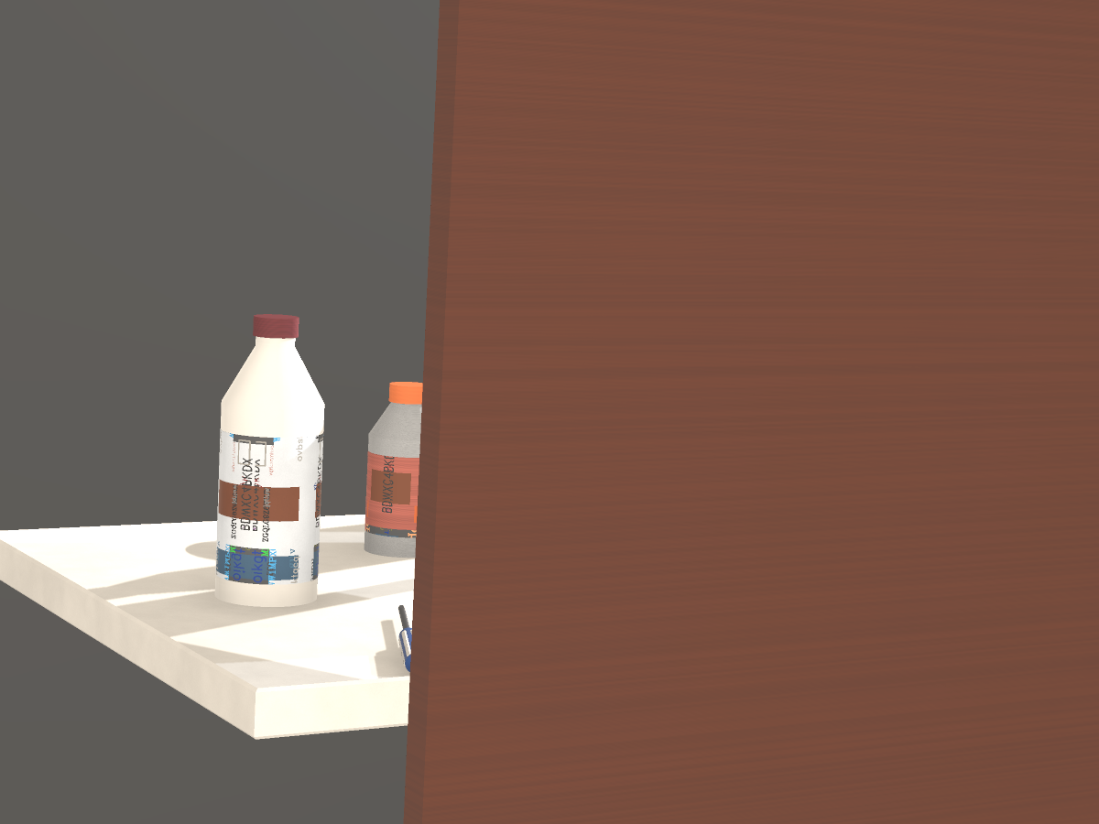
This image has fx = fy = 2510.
**Question:** Checking: how far is the bottle at <270, 475> from my camera right now?
(A) 11 feet (B) 5 feet (C) 24 feet (D) 51 feet
**Answer:** B

**Question:** whats closer to the camera point <288, 390> or point <372, 216>
(A) point <372, 216> (B) point <288, 390>
**Answer:** B

**Question:** Camera distance of point <464, 321>?
(A) 6 feet (B) 4 feet
**Answer:** B

**Question:** Check: point <611, 149> nearer than 2 feet to camera?
(A) Yes (B) No
**Answer:** B

